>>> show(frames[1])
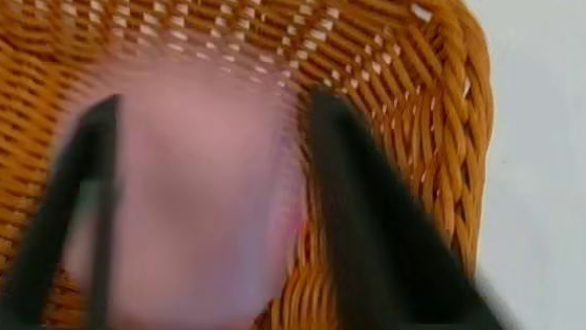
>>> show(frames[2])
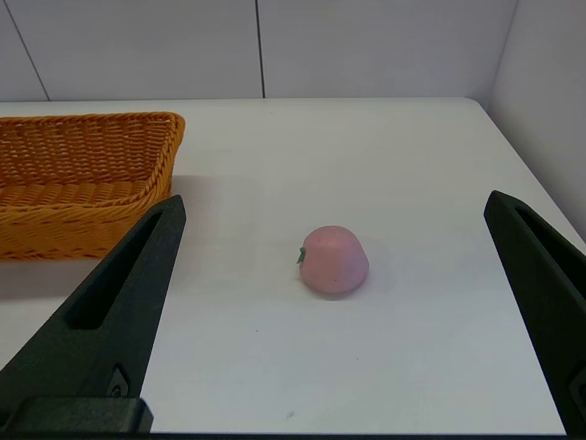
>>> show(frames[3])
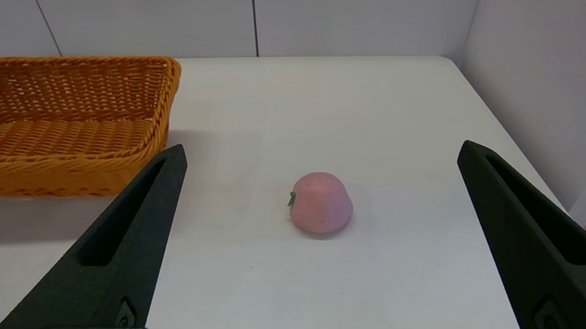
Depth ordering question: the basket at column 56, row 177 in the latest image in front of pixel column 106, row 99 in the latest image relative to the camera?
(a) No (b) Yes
(b) Yes
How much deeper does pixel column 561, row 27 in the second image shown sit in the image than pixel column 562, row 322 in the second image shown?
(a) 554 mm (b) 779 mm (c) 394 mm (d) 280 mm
(c) 394 mm
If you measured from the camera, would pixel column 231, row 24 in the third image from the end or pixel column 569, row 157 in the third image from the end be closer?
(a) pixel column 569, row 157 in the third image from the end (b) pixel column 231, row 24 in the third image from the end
(b) pixel column 231, row 24 in the third image from the end
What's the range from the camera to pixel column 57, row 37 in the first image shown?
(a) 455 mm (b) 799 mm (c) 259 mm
(c) 259 mm
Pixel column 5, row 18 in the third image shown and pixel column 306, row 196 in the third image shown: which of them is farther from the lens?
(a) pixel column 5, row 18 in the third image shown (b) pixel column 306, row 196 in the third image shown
(a) pixel column 5, row 18 in the third image shown
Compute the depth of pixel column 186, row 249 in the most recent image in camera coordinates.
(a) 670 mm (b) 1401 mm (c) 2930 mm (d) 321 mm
(d) 321 mm
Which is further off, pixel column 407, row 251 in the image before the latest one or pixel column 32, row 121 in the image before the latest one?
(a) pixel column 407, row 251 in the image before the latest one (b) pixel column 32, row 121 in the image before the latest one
(b) pixel column 32, row 121 in the image before the latest one
